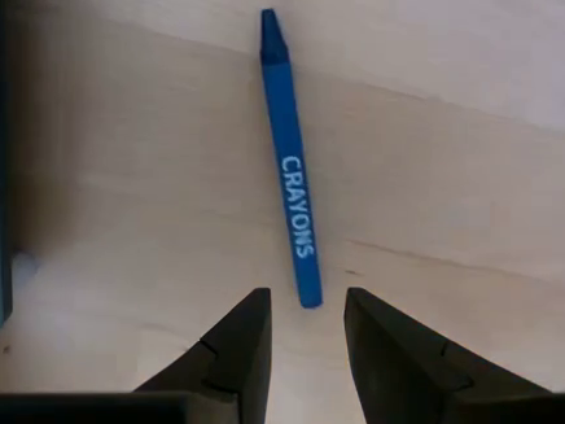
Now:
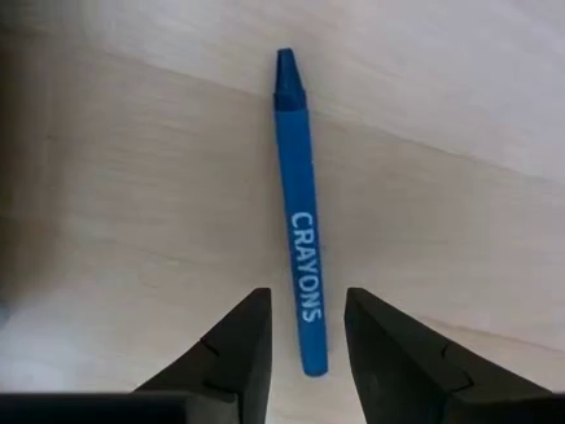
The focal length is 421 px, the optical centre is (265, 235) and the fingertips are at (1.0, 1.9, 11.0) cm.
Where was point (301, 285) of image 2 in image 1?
[293, 223]
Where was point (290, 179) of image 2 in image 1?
[278, 127]
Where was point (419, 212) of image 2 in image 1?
[398, 154]
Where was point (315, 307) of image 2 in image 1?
[307, 244]
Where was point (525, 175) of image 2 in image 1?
[495, 118]
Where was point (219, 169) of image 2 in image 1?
[216, 123]
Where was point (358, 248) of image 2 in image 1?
[344, 189]
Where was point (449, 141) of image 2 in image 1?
[420, 88]
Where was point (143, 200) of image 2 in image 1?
[149, 155]
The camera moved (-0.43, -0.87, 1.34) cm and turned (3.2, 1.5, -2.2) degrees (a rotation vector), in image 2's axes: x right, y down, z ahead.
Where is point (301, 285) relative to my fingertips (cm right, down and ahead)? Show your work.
Match in image 1: (293, 223)
Lens distortion: small
With the camera's turn undone = (293, 223) rotated by (-3.2, -1.5, 2.2) degrees = (282, 247)
Parallax in y = 247 − 285 = -38 px
Pixels from centre = 247 − 235 = 12 px
Depth = (focal length × move down − pixels from centre × move ahead) / parallax = (421 × (-0.87) − 12 × 1.34) / (-38) = (-366.27 − 16.08) / (-38) = -382.35 / (-38) = 10.1 cm
Right of the camera = (x − centre x) × depth / focal length = (301 − 265) × 10.1 / 421 = 0.9 cm
Down from the camera = (y − centre y) × depth / focal length = (285 − 235) × 10.1 / 421 = 1.2 cm
Offset = (right, down, depth) − fingertips = (0.9, 1.2, 10.1) − (1.0, 1.9, 11.0) = (-0.1, -0.7, -0.9) cm
Between the fingers? yes
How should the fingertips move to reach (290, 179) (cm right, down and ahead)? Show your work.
Match in image 1: (278, 127)
Lens distortion: small
With the camera's turn undone = (278, 127) rotated by (-3.2, -1.5, 2.2) degrees = (271, 152)
Parallax in y = 152 − 179 = -27 px
Pixels from centre = 152 − 235 = -83 px
Depth = (focal length × move down − pixels from centre × move ahead) / parallax = (421 × (-0.87) − (-83) × 1.34) / (-27) = (-366.27 − (-111.22)) / (-27) = -255.05 / (-27) = 9.4 cm
Right of the camera = (x − centre x) × depth / focal length = (290 − 265) × 9.4 / 421 = 0.6 cm
Down from the camera = (y − centre y) × depth / focal length = (179 − 235) × 9.4 / 421 = -1.3 cm
Offset = (right, down, depth) − fingertips = (0.6, -1.3, 9.4) − (1.0, 1.9, 11.0) = (-0.4, -3.2, -1.6) cm
Between the fingers? no
